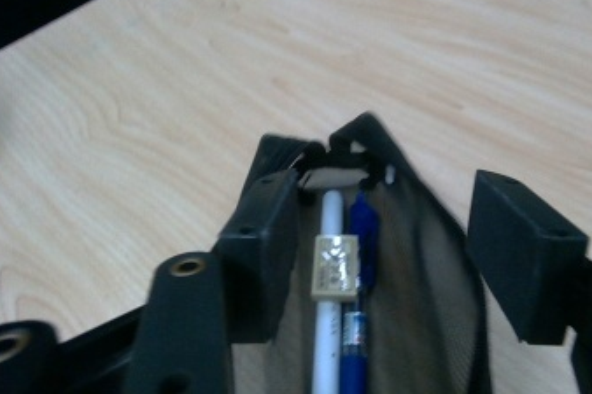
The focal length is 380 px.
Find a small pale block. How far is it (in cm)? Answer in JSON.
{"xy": [337, 268], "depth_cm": 20.0}
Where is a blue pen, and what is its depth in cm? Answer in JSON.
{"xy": [365, 228], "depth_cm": 22.0}
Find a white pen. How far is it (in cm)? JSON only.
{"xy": [330, 218], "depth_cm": 22.4}
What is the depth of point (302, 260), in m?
0.221
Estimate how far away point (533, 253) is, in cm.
7.5
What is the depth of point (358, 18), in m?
0.353
